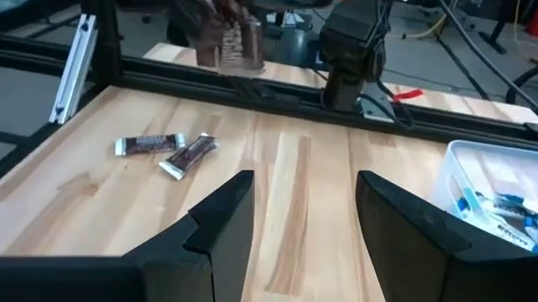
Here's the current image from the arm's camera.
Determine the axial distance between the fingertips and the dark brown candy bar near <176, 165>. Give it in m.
0.241
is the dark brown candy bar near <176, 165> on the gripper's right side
No.
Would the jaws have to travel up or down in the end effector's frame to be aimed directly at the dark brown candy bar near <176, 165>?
down
